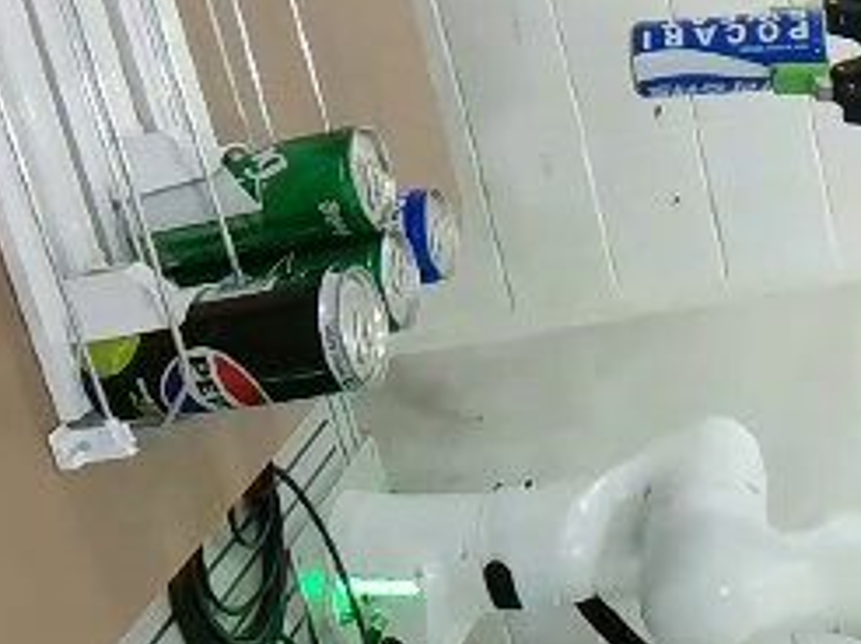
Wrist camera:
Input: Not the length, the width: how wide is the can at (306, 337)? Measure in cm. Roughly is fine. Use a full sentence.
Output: The can at (306, 337) is approximately 5 cm in width.
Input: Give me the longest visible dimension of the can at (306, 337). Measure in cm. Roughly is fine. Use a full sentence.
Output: Along its longest axis, the can at (306, 337) measures 14 cm.
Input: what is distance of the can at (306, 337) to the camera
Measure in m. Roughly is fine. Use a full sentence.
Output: In camera coordinates, the can at (306, 337) has a depth of 0.53 m.
